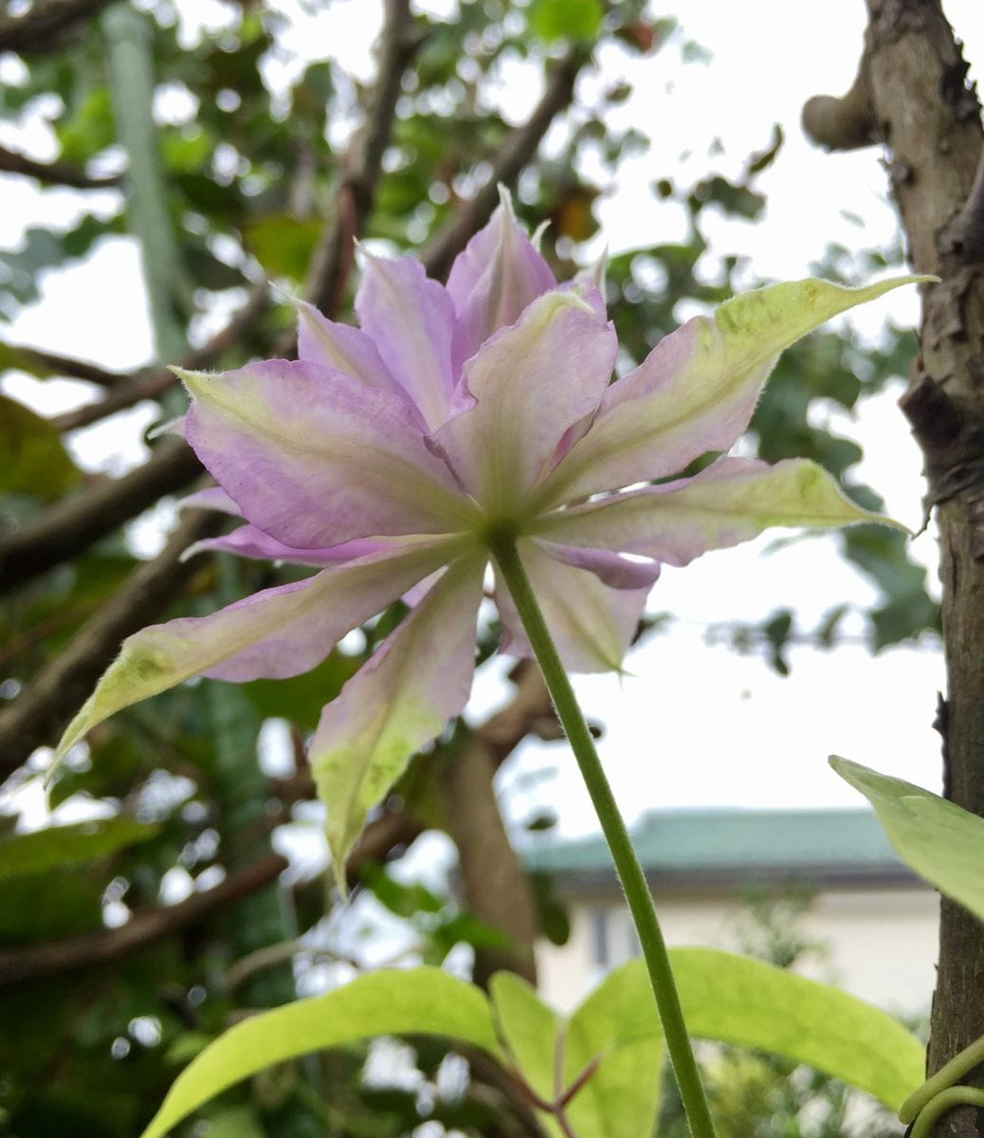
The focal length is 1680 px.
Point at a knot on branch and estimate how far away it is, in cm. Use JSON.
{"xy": [844, 115], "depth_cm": 28.6}
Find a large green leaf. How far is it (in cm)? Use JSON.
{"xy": [758, 1019], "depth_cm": 26.4}
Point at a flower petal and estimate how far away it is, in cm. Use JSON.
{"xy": [257, 633], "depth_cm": 23.1}
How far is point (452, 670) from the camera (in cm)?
24.9
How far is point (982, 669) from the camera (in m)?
0.225
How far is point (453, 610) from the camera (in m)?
0.247
